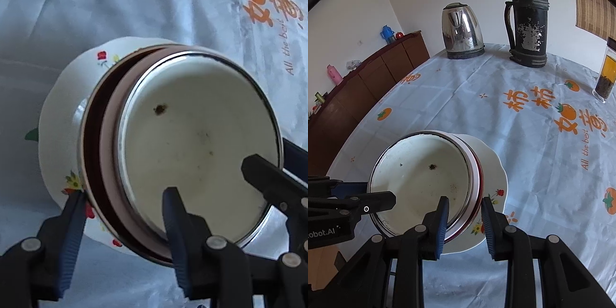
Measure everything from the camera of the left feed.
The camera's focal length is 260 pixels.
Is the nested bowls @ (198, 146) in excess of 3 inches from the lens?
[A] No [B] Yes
B
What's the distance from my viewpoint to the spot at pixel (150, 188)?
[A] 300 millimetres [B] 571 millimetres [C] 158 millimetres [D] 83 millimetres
C
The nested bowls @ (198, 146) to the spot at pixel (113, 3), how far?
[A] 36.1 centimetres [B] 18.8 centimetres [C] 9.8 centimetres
B
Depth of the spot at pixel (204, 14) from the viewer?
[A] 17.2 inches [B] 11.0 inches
B
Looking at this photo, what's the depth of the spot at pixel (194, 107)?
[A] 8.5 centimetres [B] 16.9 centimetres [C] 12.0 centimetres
B
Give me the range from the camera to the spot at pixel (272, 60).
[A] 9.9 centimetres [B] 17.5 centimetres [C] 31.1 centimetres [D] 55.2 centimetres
C
